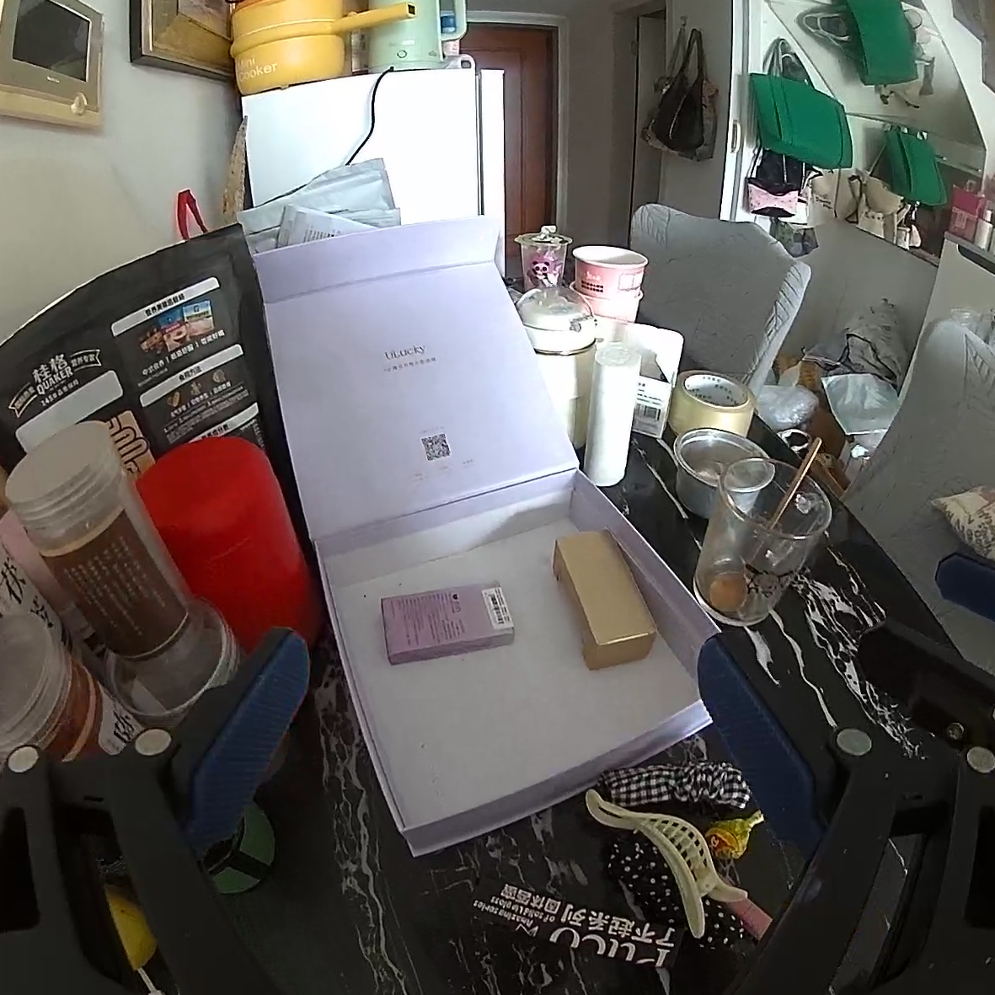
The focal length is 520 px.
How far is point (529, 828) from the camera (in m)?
0.257
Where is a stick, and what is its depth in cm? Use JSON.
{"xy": [796, 482], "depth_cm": 33.8}
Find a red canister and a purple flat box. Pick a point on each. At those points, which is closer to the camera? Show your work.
Red canister: pixel (223, 542), depth ≈ 25.8 cm
Purple flat box: pixel (446, 623), depth ≈ 35.4 cm
Compare the depths: 25.8 < 35.4
Closer to the camera: red canister
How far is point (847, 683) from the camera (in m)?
0.314
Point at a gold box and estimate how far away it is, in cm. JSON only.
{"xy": [604, 611], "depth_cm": 33.6}
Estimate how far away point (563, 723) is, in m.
0.310
